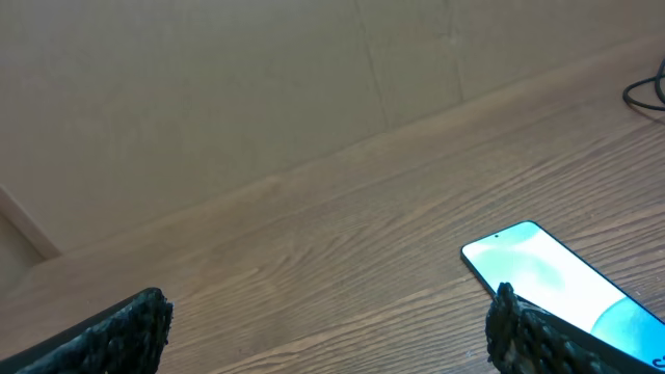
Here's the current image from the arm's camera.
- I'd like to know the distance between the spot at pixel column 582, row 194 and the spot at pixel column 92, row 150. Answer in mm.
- about 705 mm
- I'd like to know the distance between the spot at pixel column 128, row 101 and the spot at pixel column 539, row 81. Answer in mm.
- about 703 mm
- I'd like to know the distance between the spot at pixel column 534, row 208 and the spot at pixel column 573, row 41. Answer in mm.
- about 458 mm
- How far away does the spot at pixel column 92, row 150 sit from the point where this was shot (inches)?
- about 22.5 in
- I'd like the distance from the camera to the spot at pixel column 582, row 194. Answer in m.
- about 0.333 m
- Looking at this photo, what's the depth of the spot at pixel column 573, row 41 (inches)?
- about 24.0 in
